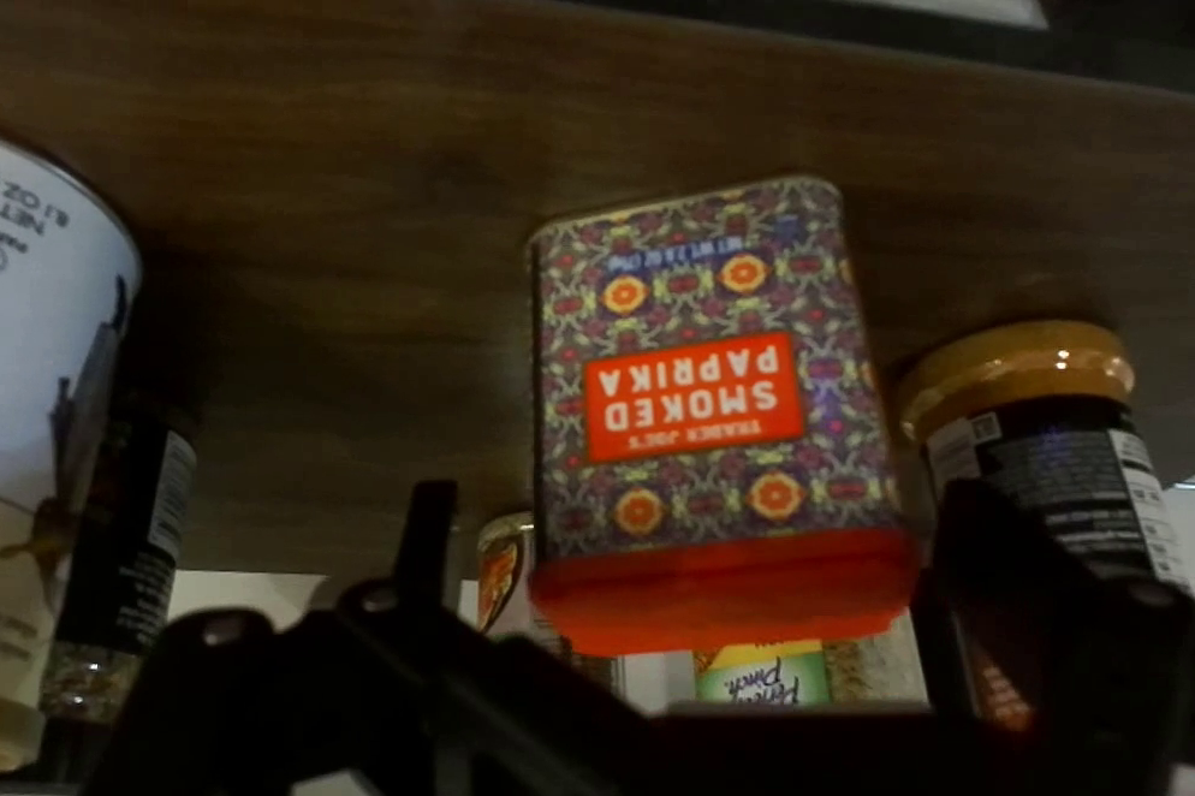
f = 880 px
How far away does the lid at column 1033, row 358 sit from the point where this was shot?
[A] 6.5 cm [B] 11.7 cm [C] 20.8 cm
C
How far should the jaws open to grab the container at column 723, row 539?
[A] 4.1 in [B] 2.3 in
B
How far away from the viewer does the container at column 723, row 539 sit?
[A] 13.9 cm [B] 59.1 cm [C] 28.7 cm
A
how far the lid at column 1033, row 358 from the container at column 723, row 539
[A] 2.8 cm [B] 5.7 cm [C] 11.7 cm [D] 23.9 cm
C
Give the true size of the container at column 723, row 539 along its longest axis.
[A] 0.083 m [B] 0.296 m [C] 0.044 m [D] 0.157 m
A
